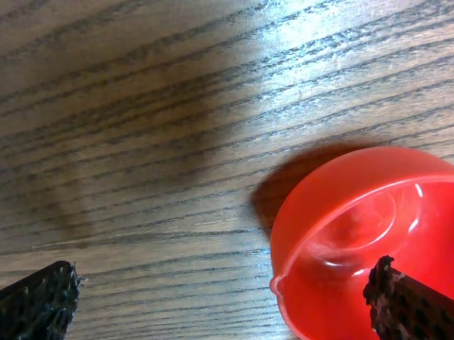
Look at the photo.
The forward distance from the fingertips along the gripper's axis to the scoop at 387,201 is 1.6 cm.
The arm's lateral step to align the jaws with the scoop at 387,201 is 5.4 cm right.
